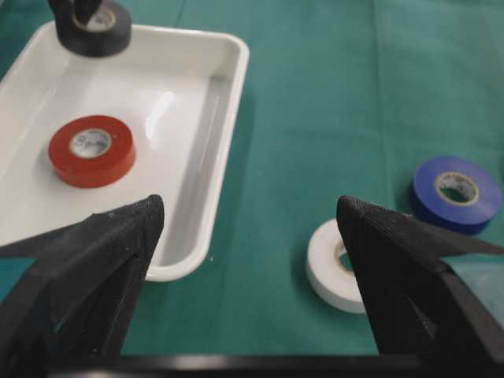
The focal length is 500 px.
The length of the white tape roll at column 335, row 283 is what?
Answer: 2.5in.
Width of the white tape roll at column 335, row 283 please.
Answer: 1.1in.
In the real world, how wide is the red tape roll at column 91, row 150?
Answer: 2.8in.
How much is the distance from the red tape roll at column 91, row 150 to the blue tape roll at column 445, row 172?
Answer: 12.2in.
